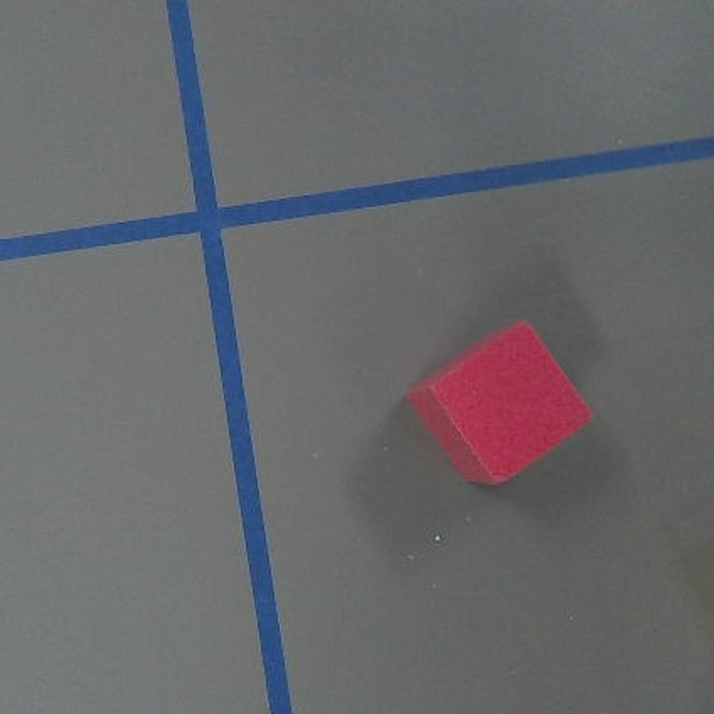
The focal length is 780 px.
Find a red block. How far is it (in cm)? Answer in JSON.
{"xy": [502, 404], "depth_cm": 31.7}
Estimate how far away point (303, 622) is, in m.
0.365
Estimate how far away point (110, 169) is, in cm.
37.0
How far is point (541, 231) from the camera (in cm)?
37.1
